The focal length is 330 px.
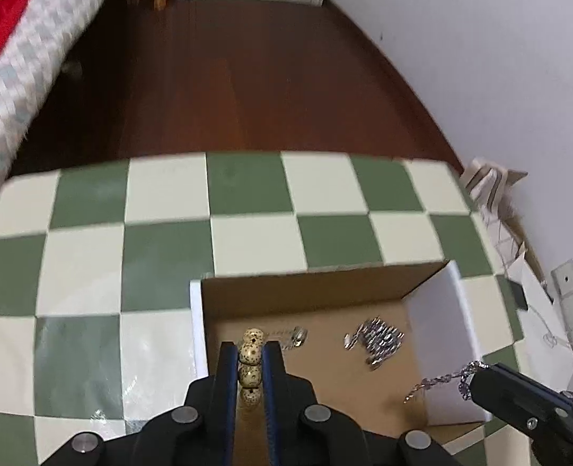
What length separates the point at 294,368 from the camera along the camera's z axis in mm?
222

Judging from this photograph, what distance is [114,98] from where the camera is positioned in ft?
3.163

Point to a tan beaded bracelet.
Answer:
(250, 361)

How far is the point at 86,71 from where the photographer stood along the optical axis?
102.8 centimetres

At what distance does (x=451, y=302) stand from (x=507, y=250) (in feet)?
2.223

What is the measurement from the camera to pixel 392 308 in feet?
0.866

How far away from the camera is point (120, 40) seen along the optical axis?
1195 millimetres

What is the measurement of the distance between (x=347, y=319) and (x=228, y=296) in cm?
10.7

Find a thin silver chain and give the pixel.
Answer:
(440, 380)

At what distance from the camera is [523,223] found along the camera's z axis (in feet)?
2.490

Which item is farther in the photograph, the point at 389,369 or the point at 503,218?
the point at 503,218

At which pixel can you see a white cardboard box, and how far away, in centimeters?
(440, 319), 22.3 centimeters

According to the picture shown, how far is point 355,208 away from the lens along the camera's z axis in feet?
1.024

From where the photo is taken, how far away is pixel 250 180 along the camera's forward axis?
0.303 m

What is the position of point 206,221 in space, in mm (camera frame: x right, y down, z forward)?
(-68, -10, 271)

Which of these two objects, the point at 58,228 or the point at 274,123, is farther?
the point at 274,123

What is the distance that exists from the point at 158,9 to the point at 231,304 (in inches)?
75.95

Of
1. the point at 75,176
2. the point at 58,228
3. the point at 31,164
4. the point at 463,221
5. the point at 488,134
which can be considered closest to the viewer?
the point at 58,228

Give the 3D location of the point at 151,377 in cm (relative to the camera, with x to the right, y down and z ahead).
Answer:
(-9.3, 10.0, 19.7)

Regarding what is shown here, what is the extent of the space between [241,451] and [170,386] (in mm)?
68
